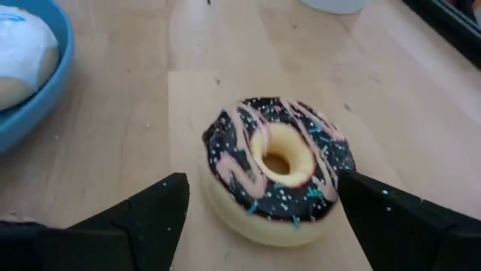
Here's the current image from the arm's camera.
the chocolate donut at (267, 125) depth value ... 111 millimeters
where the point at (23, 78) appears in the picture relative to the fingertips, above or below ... above
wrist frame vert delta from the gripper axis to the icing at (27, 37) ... up: 60 millimeters
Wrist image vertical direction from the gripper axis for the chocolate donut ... up
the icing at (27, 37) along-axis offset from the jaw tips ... 37 millimeters
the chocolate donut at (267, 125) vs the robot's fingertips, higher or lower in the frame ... higher
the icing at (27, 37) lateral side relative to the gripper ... left
